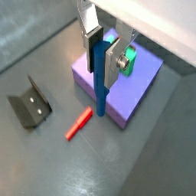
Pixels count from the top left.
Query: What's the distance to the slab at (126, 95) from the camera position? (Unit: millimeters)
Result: About 361 mm.
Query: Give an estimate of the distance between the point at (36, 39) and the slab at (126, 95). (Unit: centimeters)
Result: About 45.3 cm.
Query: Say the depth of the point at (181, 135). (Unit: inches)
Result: About 11.5 in.
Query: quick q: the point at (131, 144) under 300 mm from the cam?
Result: Nope.
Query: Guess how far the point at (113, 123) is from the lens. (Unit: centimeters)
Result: About 38.3 cm.
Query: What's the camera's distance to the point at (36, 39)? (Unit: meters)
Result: About 0.543 m.
